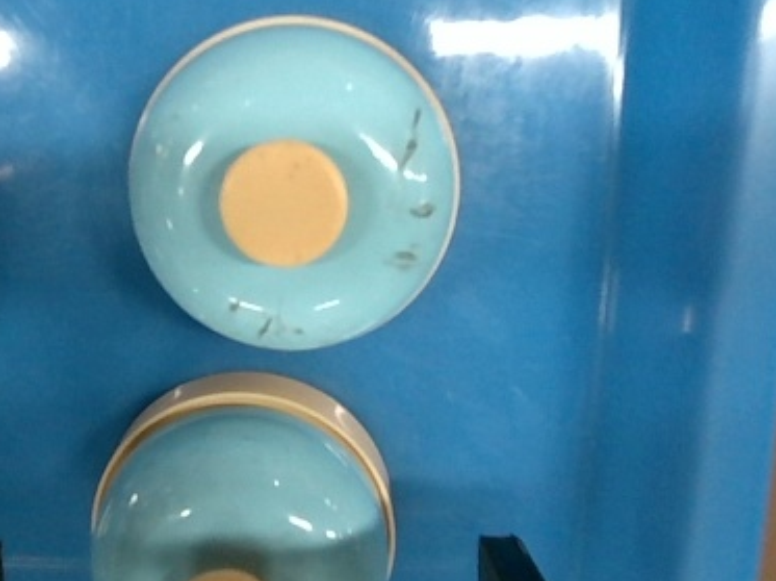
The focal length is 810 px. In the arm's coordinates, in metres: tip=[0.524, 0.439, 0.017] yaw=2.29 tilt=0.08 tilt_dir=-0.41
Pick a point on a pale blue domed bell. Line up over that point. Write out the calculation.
Pale blue domed bell: at (242, 540)
Where the gripper would land: (240, 552)
Gap right in the image ≈ 0.003 m
Gap up in the image ≈ 0.013 m
Image right, in the arm's axes = (cos(yaw), sin(yaw)) = (cos(2.29), sin(2.29)) = (-0.659, 0.752)
Image up, in the arm's axes = (-sin(yaw), cos(yaw)) = (-0.752, -0.659)
Move = gap right * image right + gap up * image up = 0.003 * (-0.659, 0.752) + 0.013 * (-0.752, -0.659) = (-0.012, -0.006) m
Target = tip + move = (0.524, 0.439) + (-0.012, -0.006) = (0.512, 0.433) m
Distance to move = sqrt((-0.012)^2 + (-0.006)^2) = 0.013 m
Lined up before moving (within 0.02 m)? 0.013 < 0.02, so yes
